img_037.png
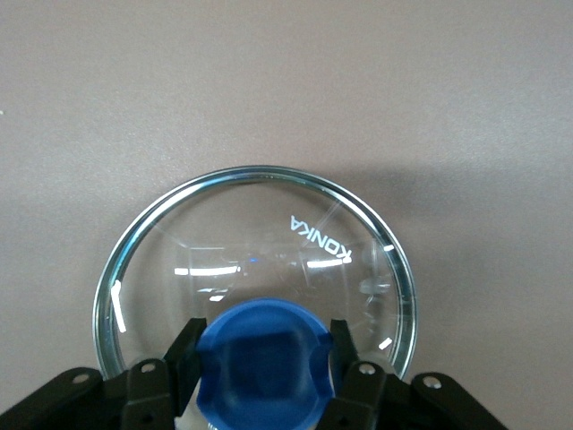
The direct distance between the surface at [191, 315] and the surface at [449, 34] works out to 22 centimeters.
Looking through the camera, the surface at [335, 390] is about 13 centimeters away.
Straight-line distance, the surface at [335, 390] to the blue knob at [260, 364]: 3 centimeters.
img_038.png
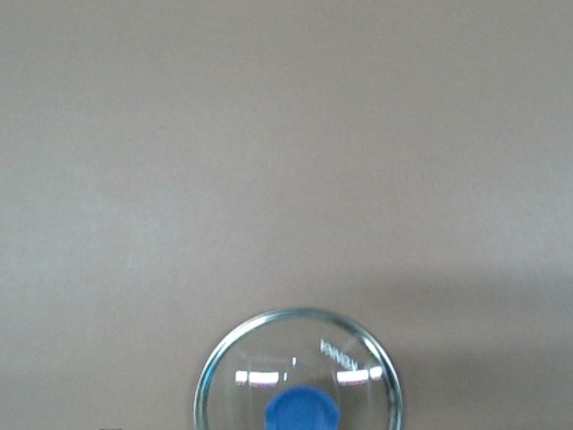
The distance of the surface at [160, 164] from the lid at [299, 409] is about 23 centimeters.
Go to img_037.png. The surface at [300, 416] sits 14 centimeters from the camera.
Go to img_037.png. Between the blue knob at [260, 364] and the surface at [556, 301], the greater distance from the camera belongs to the surface at [556, 301].
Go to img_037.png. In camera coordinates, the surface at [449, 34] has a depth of 20 centimeters.
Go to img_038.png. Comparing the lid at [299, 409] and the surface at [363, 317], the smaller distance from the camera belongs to the lid at [299, 409].
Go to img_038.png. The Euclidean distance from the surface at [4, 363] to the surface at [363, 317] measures 30 centimeters.
